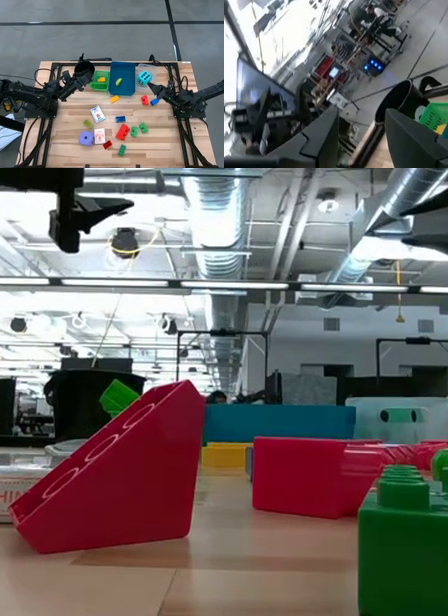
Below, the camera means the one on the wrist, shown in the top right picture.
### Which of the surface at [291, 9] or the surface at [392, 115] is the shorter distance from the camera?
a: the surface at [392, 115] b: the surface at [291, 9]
a

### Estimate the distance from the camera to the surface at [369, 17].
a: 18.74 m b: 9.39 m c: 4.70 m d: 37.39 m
c

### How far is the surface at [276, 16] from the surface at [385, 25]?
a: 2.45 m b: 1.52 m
a

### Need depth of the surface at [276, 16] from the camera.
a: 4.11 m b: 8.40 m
a

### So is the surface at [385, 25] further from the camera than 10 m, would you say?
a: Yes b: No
b

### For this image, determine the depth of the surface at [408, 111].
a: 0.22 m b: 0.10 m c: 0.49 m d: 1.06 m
c

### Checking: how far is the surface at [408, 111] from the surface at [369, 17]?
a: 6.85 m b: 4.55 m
b

